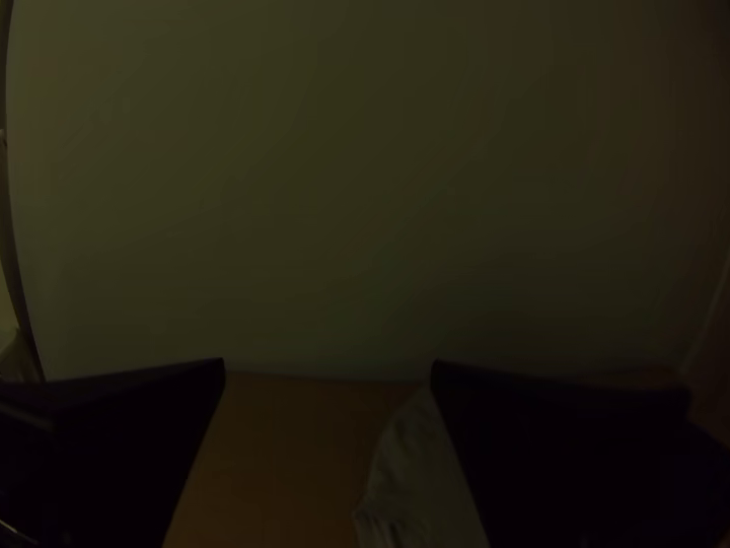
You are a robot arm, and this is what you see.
**Question:** Which sits closer to the camera, the shirt at (415, 478) or point (219, 309), in this frame?
**Answer:** the shirt at (415, 478)

**Question:** What is the distance between the shirt at (415, 478) and point (500, 15), measured point to point?
**Answer:** 66.3 cm

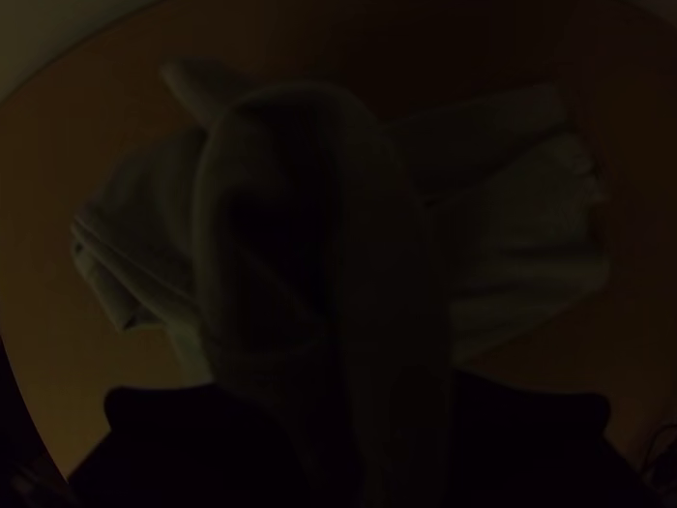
**Question:** Which sits closer to the camera, the t-shirt at (522, 216) or point (601, 190), in this frame?
**Answer:** the t-shirt at (522, 216)

**Question:** What is the distance between the t-shirt at (522, 216) and point (609, 57), measured point to point?
**Answer:** 34.8 cm

